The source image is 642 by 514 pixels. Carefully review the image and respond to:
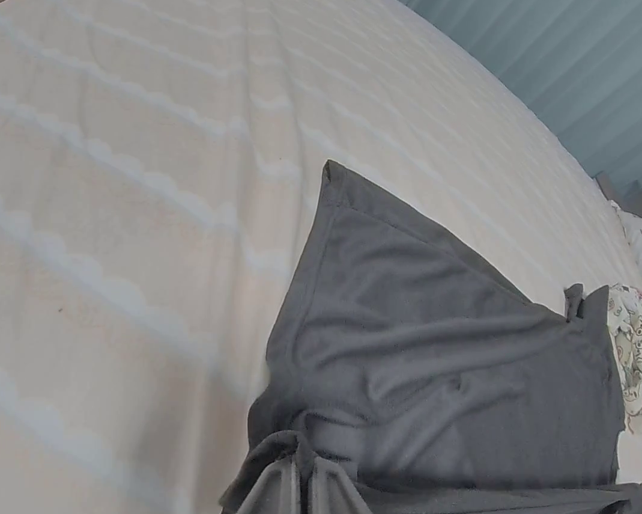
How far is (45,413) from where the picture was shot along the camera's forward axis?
0.347ft

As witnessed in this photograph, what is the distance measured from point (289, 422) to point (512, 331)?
9.96 inches

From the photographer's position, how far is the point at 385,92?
0.42 metres

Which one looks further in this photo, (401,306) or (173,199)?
(401,306)

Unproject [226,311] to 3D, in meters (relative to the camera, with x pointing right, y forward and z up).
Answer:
(-0.055, 0.174, -0.031)

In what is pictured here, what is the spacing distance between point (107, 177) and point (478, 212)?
0.39 metres

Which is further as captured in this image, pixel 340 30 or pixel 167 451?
pixel 340 30

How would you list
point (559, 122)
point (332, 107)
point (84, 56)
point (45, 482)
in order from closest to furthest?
point (45, 482), point (84, 56), point (332, 107), point (559, 122)

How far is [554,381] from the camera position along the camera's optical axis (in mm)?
293

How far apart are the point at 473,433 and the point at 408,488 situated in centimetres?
7.8

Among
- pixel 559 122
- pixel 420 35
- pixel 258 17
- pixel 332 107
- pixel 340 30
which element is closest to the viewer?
pixel 332 107

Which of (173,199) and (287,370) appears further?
(173,199)

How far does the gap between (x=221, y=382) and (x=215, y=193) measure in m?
0.13

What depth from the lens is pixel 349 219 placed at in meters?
0.25

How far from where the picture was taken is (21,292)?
0.411ft

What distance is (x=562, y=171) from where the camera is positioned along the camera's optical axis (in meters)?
0.81

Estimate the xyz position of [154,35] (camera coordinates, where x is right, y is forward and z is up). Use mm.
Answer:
(-178, 287, 253)

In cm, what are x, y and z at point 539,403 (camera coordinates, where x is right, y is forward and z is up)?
(22.9, 26.4, -14.2)

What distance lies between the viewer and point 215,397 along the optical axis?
14.8 centimetres

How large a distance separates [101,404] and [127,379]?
19 millimetres

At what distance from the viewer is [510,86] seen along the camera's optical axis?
1.25 metres

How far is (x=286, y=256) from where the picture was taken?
21.0cm

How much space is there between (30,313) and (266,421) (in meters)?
0.14
